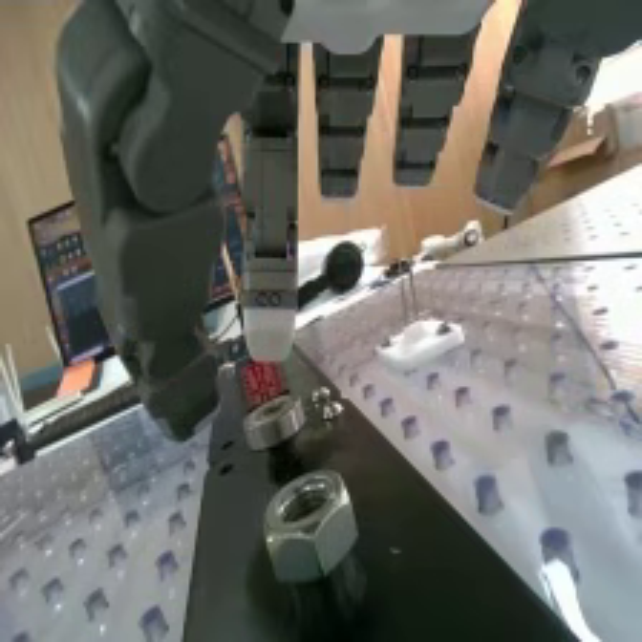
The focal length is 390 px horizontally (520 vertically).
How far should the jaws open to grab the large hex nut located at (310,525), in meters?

around 0.018 meters

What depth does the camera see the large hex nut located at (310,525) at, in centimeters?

around 7.6 centimeters

